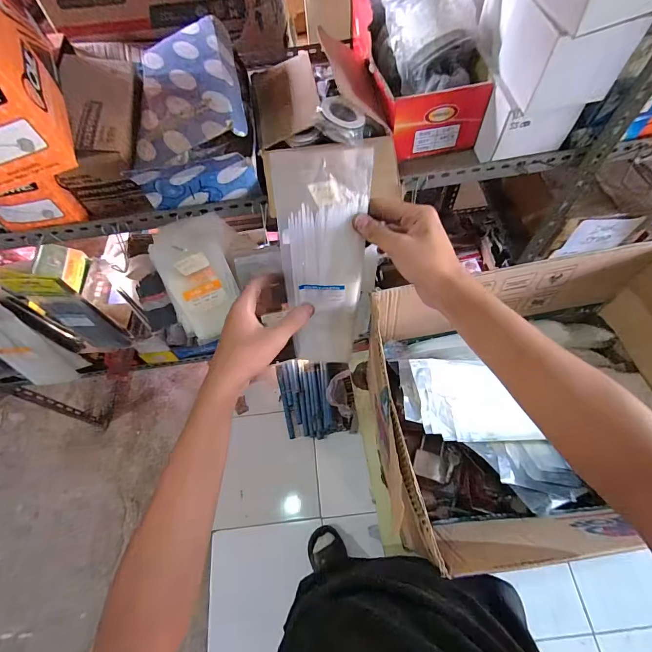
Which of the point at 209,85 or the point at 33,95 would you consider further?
the point at 209,85

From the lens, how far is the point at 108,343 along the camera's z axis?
725 mm

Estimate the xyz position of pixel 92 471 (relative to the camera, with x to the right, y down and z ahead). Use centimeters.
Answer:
(-99.1, 62.0, 152.5)

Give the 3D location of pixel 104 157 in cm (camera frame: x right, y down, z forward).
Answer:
(-32.1, -24.3, 51.8)

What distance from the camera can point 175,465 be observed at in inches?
13.56

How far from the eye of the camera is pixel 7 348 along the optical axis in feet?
2.269

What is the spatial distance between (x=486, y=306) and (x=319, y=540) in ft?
3.916

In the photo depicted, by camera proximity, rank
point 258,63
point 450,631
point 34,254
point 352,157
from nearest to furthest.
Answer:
point 450,631 → point 352,157 → point 258,63 → point 34,254

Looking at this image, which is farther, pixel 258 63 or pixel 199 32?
pixel 258 63

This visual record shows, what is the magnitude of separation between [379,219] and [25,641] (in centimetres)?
185.0

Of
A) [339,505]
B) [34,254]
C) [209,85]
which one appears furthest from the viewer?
[339,505]

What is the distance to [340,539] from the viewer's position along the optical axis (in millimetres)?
1248

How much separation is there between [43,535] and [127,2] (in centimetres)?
179.0

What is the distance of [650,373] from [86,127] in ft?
3.099

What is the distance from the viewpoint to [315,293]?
1.587 ft

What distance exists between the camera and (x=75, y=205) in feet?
1.897

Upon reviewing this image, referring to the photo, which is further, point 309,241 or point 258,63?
point 258,63

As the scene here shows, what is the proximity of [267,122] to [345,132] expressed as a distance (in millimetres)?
140

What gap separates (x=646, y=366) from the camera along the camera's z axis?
571 mm

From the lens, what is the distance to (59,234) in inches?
23.16

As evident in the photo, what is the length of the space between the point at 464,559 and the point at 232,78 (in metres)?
0.697

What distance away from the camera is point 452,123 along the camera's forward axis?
0.572 metres

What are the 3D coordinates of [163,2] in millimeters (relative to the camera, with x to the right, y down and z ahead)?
(-338, -674, 748)
